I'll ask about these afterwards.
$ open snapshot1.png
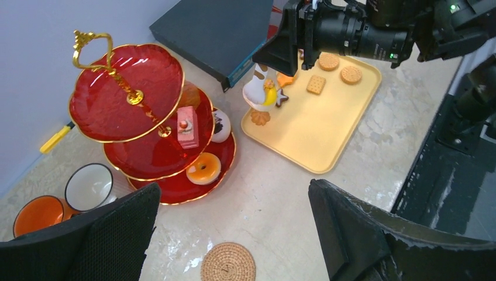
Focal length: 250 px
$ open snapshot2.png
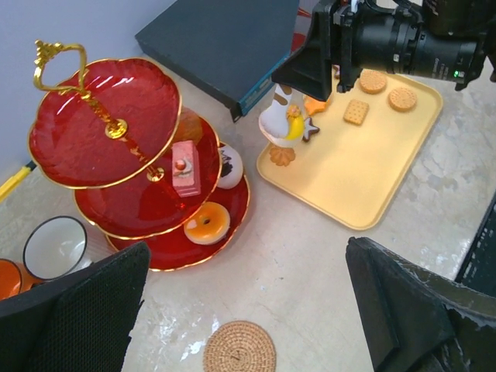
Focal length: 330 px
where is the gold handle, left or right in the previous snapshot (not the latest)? Left
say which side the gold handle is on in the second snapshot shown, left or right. Left
